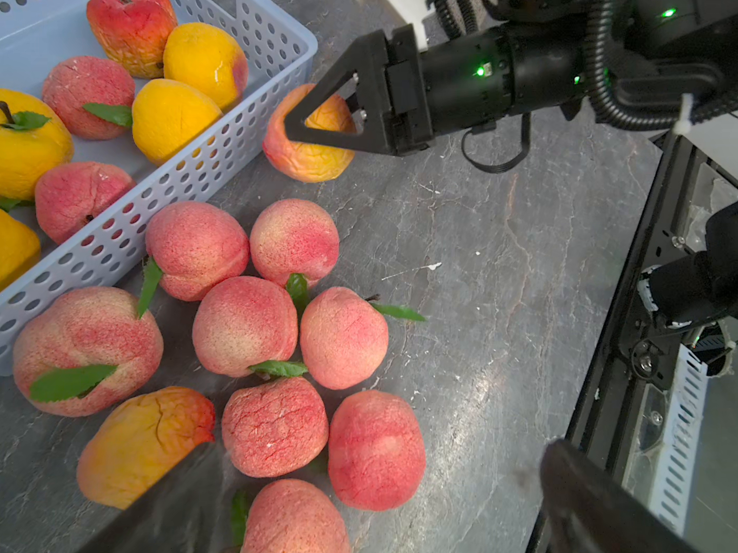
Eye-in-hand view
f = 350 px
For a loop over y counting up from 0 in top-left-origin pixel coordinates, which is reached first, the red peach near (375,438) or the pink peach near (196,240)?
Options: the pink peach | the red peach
the pink peach
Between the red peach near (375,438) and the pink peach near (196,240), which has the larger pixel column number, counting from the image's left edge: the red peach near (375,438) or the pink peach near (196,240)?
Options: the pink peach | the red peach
the red peach
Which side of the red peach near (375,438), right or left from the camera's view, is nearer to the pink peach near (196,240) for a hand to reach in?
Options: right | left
left
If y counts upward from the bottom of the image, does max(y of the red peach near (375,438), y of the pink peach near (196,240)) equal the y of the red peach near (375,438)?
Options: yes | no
no
